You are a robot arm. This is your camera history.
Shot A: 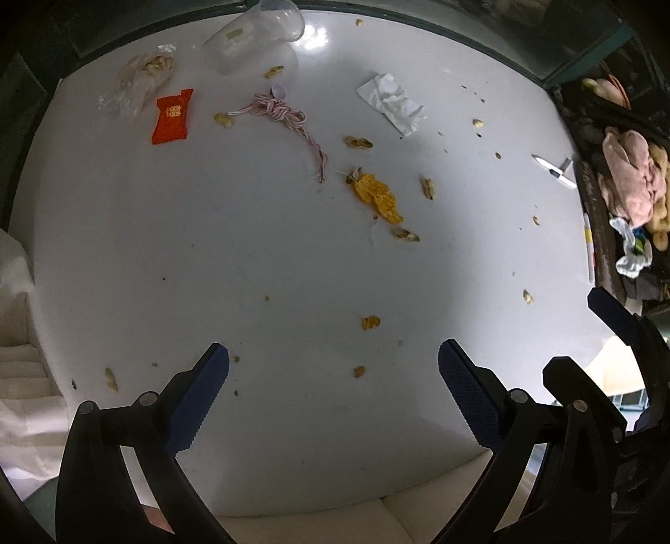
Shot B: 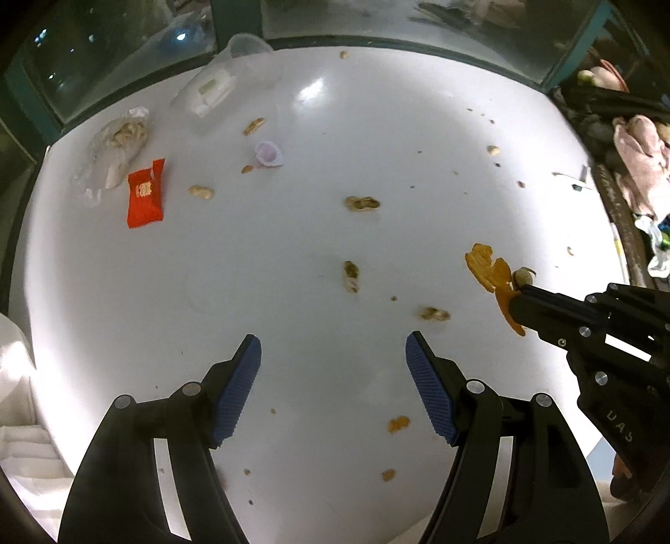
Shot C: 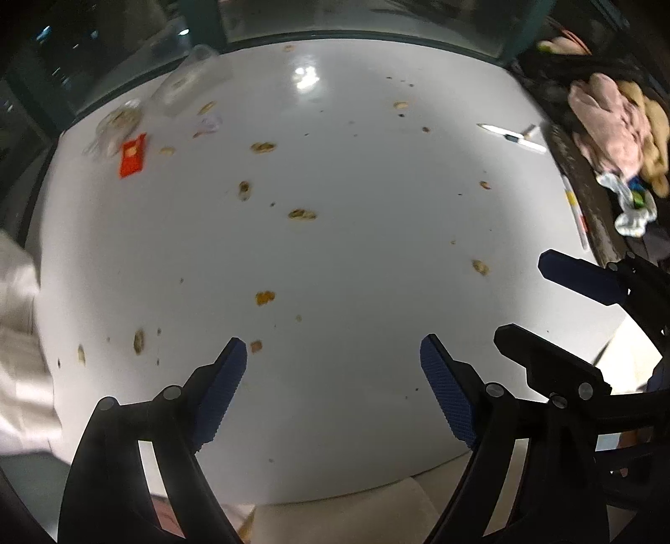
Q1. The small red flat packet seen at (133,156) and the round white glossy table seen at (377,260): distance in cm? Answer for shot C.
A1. 38.8 cm

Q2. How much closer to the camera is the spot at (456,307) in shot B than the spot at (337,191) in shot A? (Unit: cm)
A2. 4.8 cm

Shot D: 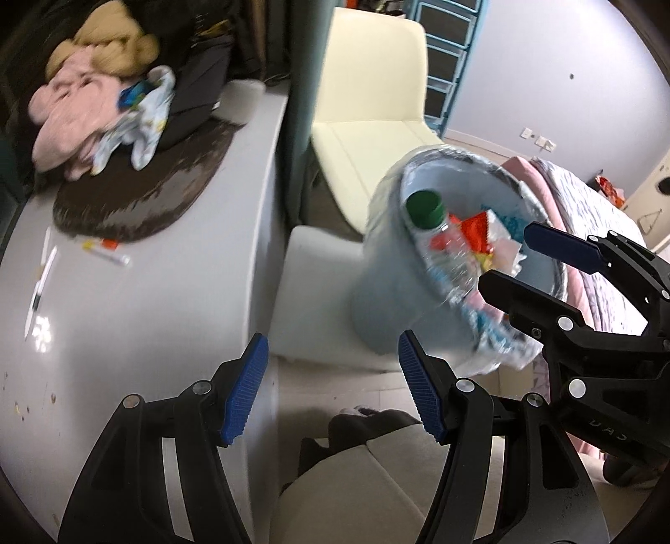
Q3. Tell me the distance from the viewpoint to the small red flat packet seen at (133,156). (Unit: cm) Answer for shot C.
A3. 27.5 cm

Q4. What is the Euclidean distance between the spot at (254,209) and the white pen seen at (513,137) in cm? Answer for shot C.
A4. 48.2 cm

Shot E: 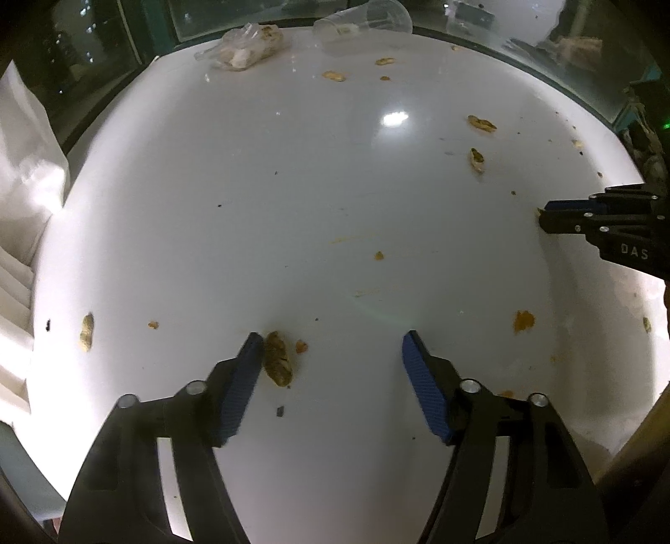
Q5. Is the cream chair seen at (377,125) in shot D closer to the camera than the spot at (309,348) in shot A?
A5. no

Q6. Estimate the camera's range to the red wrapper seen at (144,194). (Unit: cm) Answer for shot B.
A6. 19.9 cm

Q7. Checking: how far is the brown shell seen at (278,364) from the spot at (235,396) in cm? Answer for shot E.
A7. 4.2 cm

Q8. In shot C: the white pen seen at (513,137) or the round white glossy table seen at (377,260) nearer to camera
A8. the round white glossy table

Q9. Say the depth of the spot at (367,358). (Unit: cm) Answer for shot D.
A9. 48.3 cm

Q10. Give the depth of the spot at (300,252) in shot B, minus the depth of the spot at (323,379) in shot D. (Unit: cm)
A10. -58.5 cm

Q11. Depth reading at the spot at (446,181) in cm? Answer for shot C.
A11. 31.0 cm

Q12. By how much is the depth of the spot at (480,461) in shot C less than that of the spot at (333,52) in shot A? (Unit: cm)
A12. 24.8 cm

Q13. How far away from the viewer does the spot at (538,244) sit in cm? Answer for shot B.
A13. 24.6 cm

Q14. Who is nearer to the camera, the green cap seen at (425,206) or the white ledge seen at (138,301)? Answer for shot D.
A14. the green cap

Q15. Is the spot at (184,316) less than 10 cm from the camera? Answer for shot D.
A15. no

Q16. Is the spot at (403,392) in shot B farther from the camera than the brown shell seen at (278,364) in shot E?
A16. yes

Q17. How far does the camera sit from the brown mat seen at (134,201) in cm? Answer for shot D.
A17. 27.7 cm

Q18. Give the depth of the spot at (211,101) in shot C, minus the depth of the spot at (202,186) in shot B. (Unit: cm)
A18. 10.4 cm

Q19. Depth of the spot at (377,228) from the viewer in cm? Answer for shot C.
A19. 28.3 cm

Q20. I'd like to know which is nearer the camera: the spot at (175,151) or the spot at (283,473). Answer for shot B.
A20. the spot at (283,473)

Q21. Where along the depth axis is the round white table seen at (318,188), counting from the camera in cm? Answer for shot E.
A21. 16.2 cm

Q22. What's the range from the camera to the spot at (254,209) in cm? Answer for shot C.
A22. 28.2 cm

